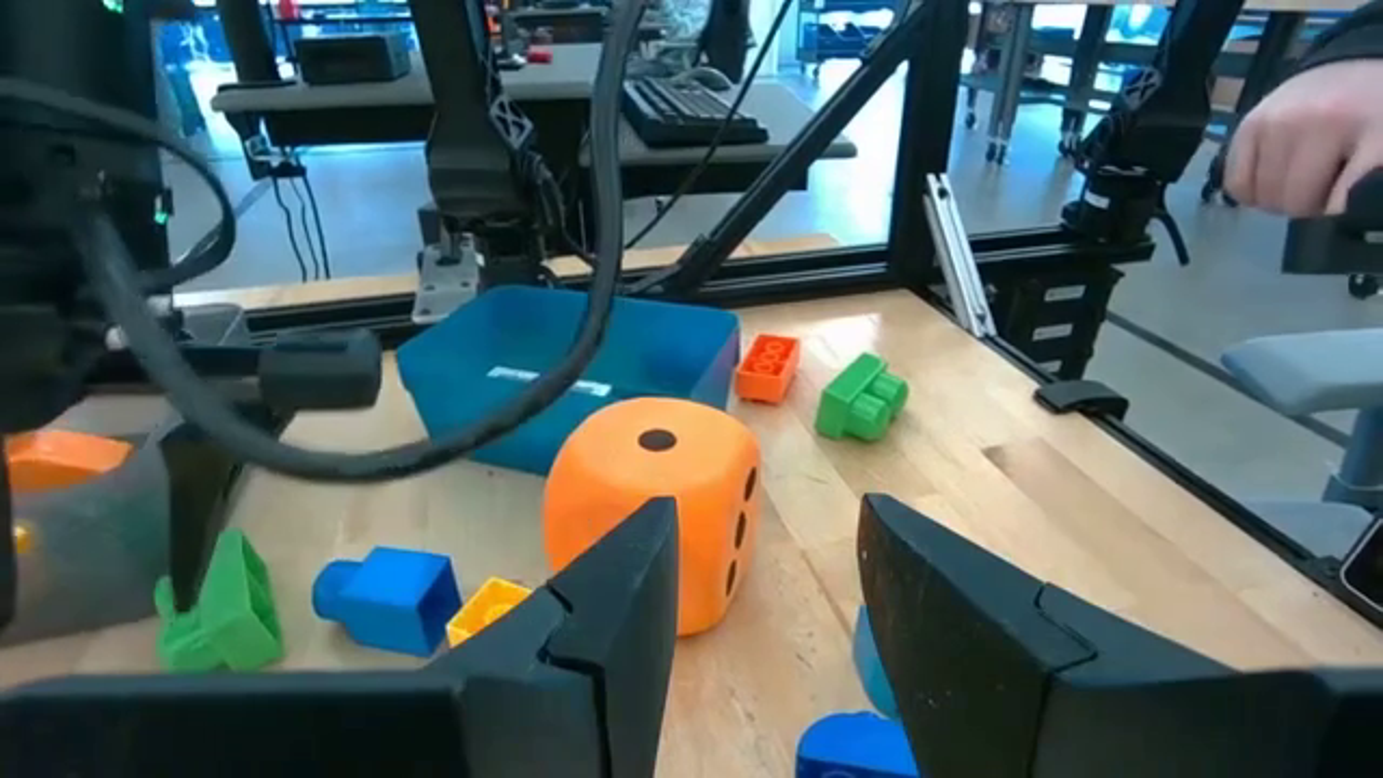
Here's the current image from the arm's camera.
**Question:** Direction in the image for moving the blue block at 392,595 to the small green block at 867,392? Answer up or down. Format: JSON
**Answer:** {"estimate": "up"}

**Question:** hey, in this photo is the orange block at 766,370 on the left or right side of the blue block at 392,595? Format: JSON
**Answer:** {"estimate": "right"}

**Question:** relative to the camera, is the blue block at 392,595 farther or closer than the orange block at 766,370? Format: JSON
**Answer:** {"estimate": "closer"}

